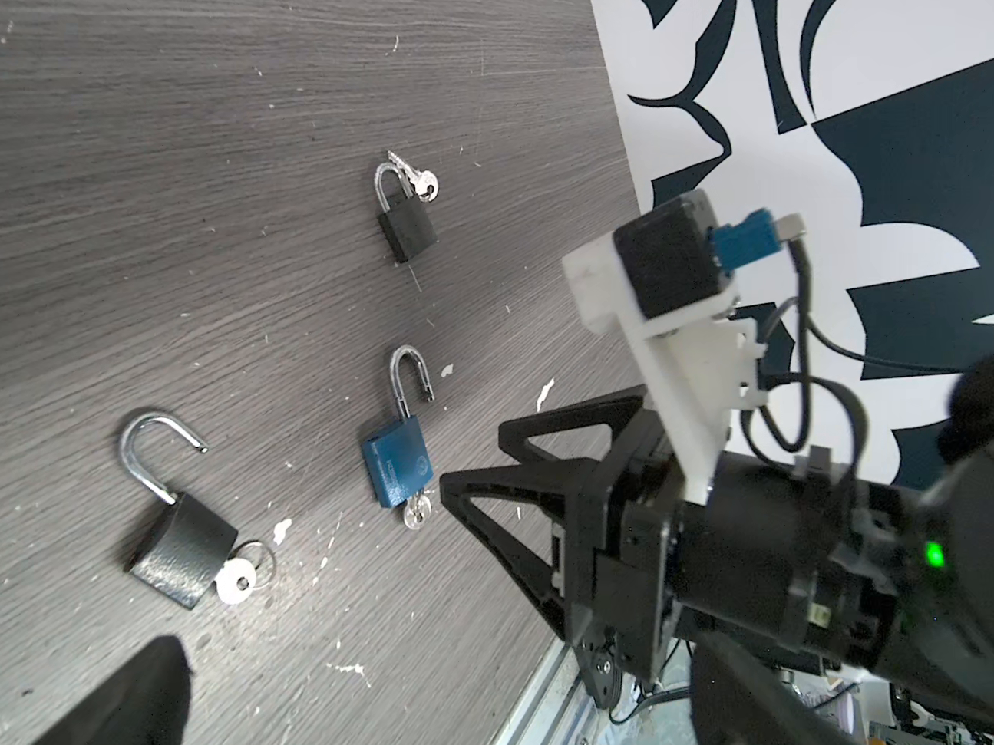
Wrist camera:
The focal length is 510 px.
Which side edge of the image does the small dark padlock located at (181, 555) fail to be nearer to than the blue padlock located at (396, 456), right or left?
Right
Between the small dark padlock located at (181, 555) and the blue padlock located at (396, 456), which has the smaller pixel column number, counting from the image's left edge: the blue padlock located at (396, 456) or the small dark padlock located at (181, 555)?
The small dark padlock
